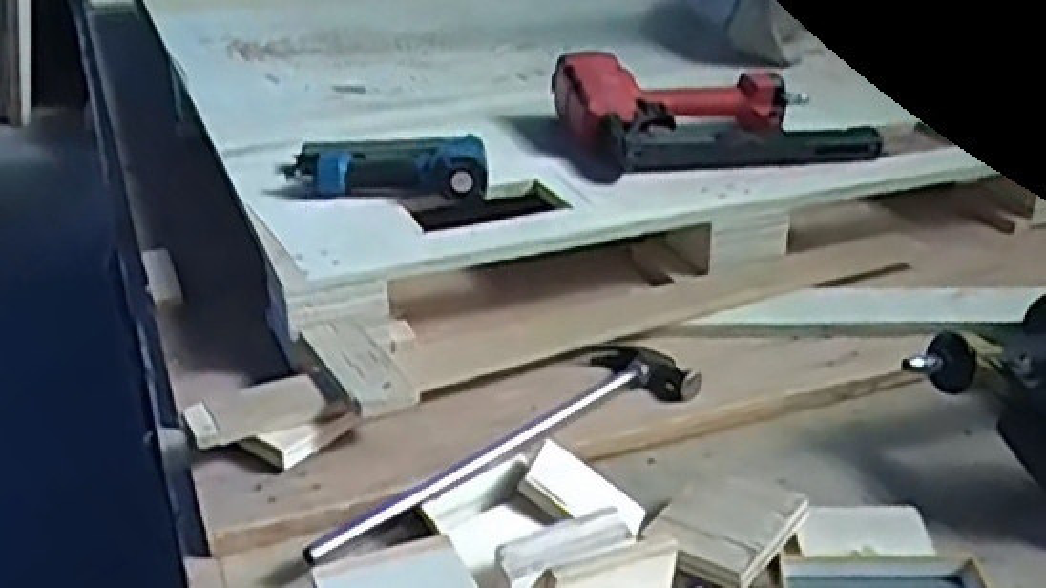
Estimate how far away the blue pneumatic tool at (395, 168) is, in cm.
114.7
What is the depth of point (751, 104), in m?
1.206
